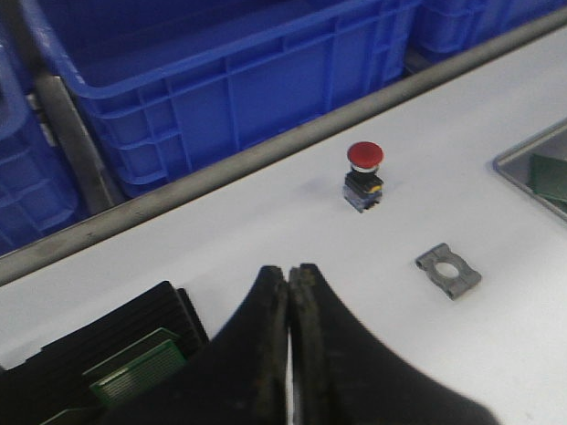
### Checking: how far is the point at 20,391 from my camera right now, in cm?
The camera is 38.3 cm from the point at 20,391.

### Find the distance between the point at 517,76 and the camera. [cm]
It's roughly 67.6 cm from the lens.

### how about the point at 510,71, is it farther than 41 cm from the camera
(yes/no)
Yes

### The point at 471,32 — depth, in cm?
It's about 65.1 cm away.

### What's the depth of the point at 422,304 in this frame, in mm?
The camera is 440 mm from the point at 422,304.

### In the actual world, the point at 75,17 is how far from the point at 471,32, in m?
Close to 0.572 m.

